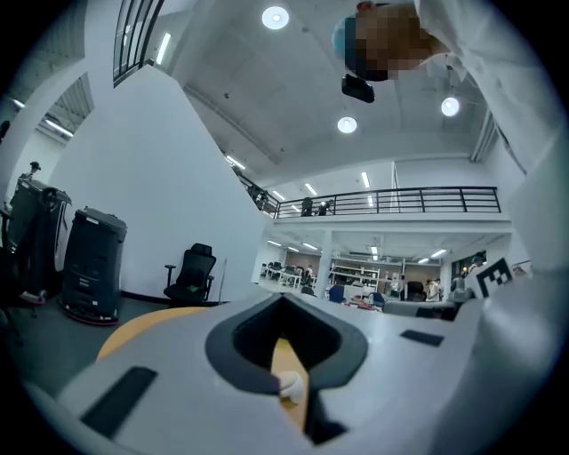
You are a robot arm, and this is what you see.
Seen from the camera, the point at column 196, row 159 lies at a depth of 1.73 meters.
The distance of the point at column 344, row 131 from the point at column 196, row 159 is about 3.26 meters.
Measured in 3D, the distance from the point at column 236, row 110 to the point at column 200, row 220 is 4.16 meters.
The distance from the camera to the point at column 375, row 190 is 3.07 meters.
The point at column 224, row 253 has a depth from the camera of 2.19 meters.
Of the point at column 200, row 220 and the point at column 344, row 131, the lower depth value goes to the point at column 200, row 220.
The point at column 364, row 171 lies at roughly 4.44 meters from the camera.
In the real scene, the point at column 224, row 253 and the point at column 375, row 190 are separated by 3.83 meters, point to point.
